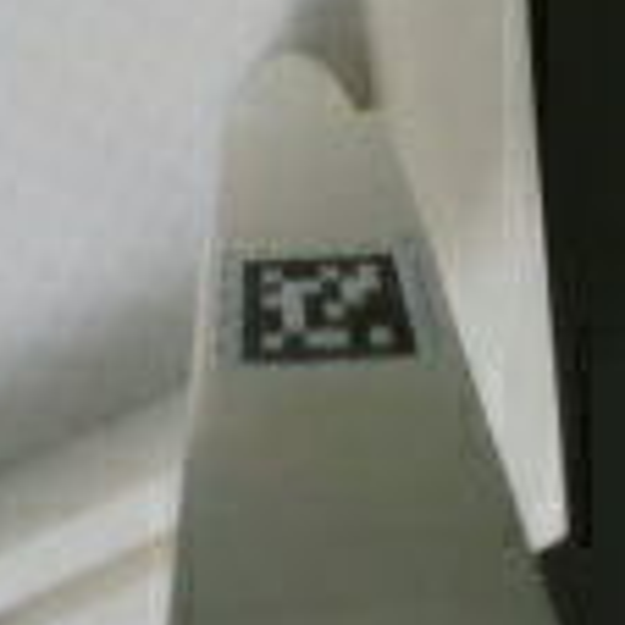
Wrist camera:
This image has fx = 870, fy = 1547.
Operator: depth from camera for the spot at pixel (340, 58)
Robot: 18.4 centimeters
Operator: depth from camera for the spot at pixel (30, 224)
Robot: 18.3 centimeters
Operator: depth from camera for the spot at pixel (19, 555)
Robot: 16.9 centimeters
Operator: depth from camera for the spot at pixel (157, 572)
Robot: 17.2 centimeters
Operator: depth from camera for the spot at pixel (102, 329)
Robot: 18.9 centimeters
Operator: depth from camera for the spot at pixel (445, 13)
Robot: 16.0 centimeters
